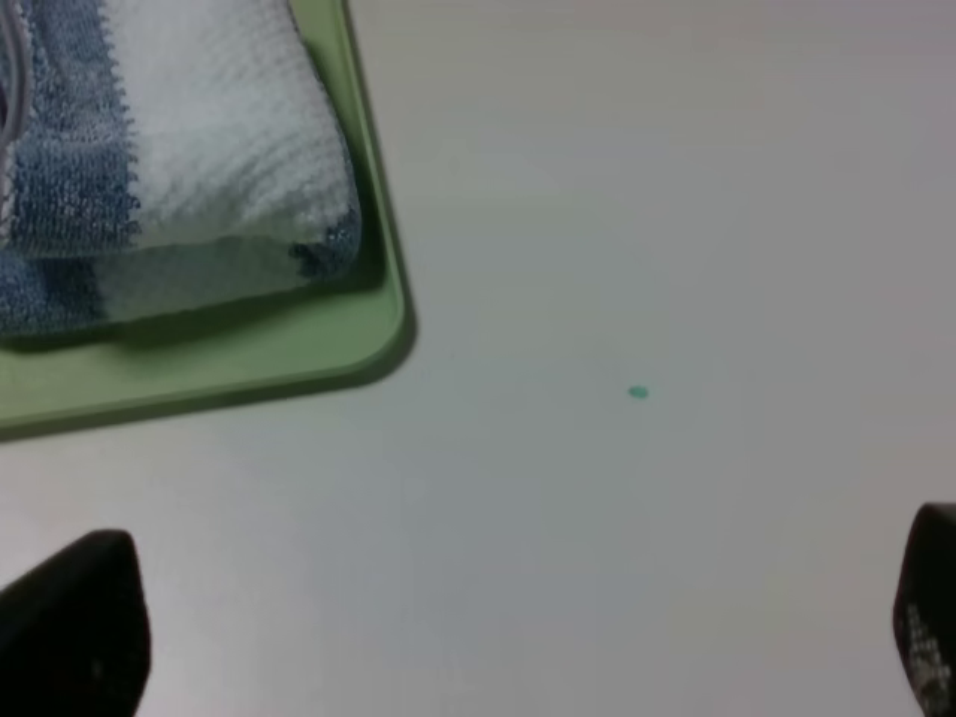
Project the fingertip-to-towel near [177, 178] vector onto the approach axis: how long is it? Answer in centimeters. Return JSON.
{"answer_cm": 22.9}

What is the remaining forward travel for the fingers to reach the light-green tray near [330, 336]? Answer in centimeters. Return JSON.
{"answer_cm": 26.7}

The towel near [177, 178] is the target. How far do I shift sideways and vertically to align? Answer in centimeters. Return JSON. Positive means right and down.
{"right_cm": -11.4, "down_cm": -0.9}

